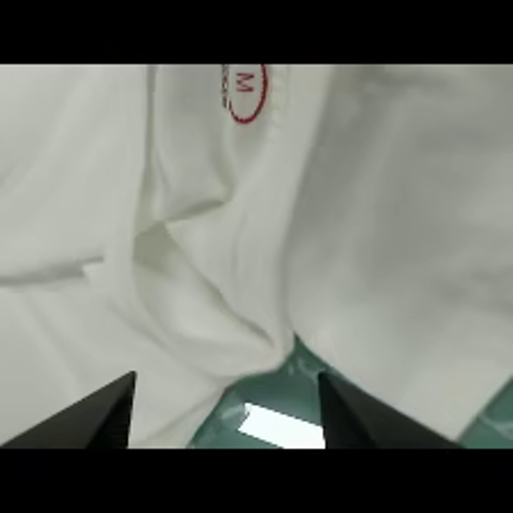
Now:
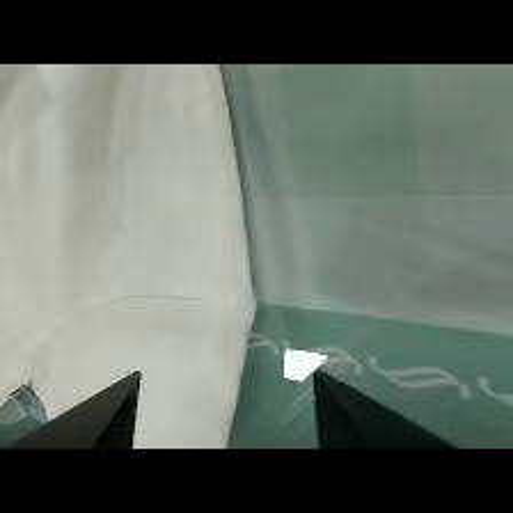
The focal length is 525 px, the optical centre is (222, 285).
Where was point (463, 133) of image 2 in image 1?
out of view
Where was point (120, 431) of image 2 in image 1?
on the gripper
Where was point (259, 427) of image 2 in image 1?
out of view
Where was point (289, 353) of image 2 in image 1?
out of view
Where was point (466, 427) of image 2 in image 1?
out of view
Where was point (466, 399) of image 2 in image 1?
out of view
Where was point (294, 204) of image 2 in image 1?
out of view
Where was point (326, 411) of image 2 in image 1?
on the gripper
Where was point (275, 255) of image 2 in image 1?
out of view
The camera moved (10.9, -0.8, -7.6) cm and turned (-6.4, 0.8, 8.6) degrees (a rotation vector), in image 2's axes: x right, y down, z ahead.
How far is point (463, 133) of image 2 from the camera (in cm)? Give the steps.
Match in image 1: out of view, so can't triangulate
Estimated depth ≈ 12.5 cm
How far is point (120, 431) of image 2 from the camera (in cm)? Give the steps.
Match in image 1: it moves with the camera, so can't triangulate
Estimated depth ≈ 16.7 cm
